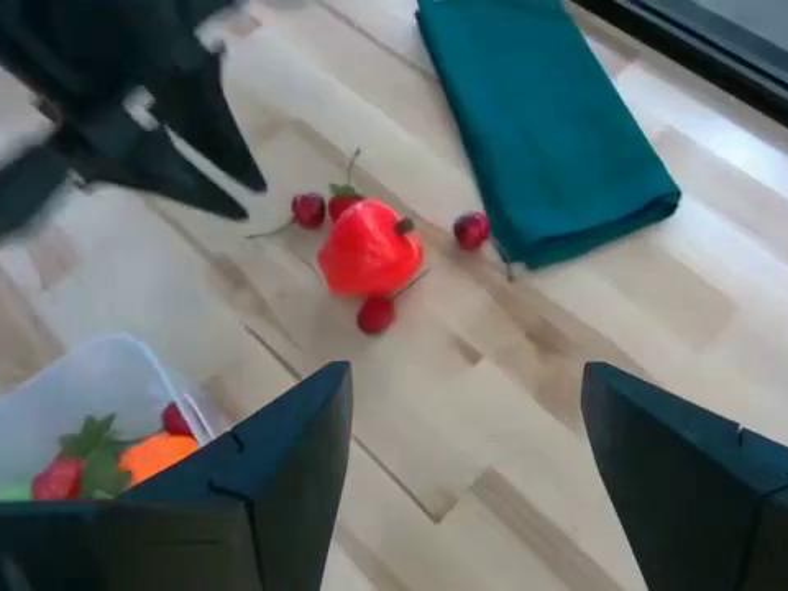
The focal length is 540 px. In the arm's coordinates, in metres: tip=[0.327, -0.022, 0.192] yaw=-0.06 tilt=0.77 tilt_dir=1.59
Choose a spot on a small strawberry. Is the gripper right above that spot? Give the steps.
Small strawberry: pixel (56, 485)
Going straight down, the gripper lands at: (480, 473)
Gap right in the picture ~ -0.199 m
Gap up in the picture ~ -0.010 m
Picture right, in the arm's axes = (cos(yaw), sin(yaw)) = (cos(-0.06), sin(-0.06)) = (0.998, -0.060)
Picture up, in the arm's axes = (-sin(yaw), cos(yaw)) = (0.060, 0.998)
Move = gap right * picture right + gap up * picture up = -0.199 * (0.998, -0.060) + (-0.010) * (0.060, 0.998) = (-0.199, 0.002) m
Target = tip + move = (0.327, -0.022) + (-0.199, 0.002) = (0.128, -0.020) m
Length of the move = sqrt((-0.199)**2 + 0.002**2) = 0.199 m
Lined up (within 0.02 m)? 0.199 >= 0.02, so no
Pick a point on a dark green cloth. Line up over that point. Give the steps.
Dark green cloth: pixel (573, 179)
Going straight down, the gripper lands at: (480, 473)
Gap right in the picture ~ 0.068 m
Gap up in the picture ~ 0.183 m
Picture right, in the arm's axes = (cos(yaw), sin(yaw)) = (cos(-0.06), sin(-0.06)) = (0.998, -0.060)
Picture up, in the arm's axes = (-sin(yaw), cos(yaw)) = (0.060, 0.998)
Move = gap right * picture right + gap up * picture up = 0.068 * (0.998, -0.060) + 0.183 * (0.060, 0.998) = (0.079, 0.179) m
Target = tip + move = (0.327, -0.022) + (0.079, 0.179) = (0.406, 0.157) m
Length of the move = sqrt(0.079**2 + 0.179**2) = 0.196 m
Lined up before the move (within 0.02 m)? 0.196 >= 0.02, so no
